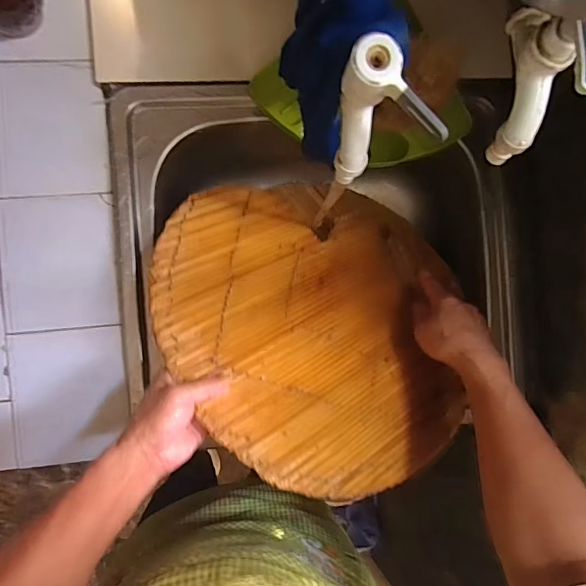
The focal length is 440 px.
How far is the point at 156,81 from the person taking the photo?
0.524m

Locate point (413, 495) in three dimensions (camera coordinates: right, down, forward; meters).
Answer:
(0.258, 0.435, 0.918)

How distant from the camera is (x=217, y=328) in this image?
0.443 metres

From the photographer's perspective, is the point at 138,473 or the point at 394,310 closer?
the point at 138,473

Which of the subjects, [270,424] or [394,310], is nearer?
[270,424]

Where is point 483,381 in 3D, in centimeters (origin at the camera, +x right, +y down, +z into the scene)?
(17.6, 8.3, 40.4)

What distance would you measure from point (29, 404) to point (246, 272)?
0.288m

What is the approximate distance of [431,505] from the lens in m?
0.876

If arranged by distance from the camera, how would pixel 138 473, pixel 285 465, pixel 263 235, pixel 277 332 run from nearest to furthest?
pixel 138 473
pixel 285 465
pixel 277 332
pixel 263 235

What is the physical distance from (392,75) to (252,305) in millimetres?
260

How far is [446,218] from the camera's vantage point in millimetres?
627

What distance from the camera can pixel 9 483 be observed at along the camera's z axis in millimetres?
1050

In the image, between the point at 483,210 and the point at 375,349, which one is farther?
the point at 483,210

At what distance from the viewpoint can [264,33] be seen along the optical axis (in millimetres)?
531

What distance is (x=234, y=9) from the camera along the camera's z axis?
531 mm

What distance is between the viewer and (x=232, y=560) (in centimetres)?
35.5

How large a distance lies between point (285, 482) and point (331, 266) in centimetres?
25.0

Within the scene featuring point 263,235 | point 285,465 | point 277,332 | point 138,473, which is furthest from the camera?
point 263,235

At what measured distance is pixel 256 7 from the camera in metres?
0.531

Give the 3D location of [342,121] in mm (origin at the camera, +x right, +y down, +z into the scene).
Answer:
(36, -123, 330)

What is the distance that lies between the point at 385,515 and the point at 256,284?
80.2cm

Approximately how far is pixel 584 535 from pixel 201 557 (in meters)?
0.300

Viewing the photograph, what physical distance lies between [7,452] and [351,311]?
0.416 meters
